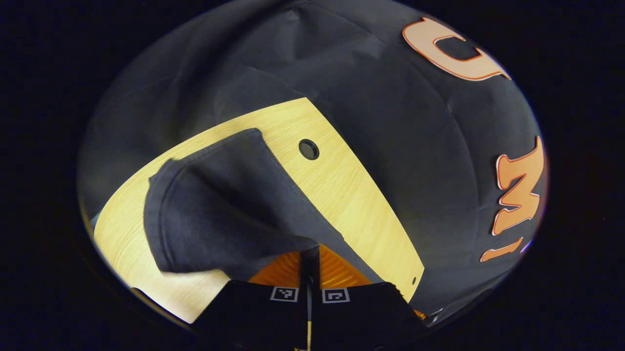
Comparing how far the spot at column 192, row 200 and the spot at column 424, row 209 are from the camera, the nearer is the spot at column 192, row 200.
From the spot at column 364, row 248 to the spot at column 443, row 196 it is 0.33 m.
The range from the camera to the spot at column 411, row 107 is 0.33 m.
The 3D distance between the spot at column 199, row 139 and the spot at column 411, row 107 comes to 0.52 m.
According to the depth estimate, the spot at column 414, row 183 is 0.45 m from the camera.
